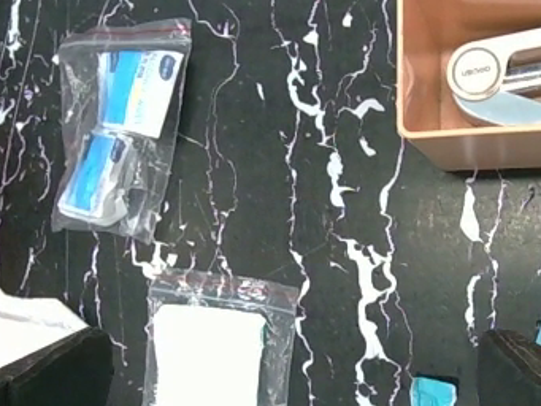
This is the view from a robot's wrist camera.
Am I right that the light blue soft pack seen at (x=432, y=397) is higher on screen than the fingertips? no
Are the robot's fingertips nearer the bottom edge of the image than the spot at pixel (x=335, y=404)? no
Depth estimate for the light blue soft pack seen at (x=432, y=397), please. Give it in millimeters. ~307 mm
